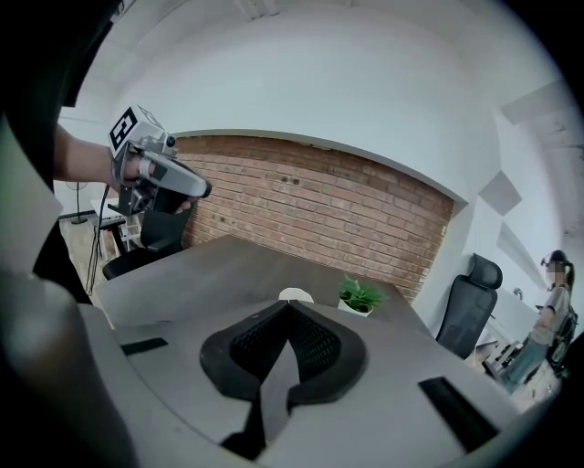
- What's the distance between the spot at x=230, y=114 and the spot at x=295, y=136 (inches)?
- I'd say 17.4 inches.
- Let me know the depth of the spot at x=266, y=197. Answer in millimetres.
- Roughly 836 millimetres from the viewpoint.
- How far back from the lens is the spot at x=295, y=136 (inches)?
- 25.2 inches.
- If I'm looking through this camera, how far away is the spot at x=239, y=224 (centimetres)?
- Depth: 90.9 centimetres.
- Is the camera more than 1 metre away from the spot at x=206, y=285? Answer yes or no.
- No.
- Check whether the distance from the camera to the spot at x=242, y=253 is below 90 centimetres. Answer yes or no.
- Yes.
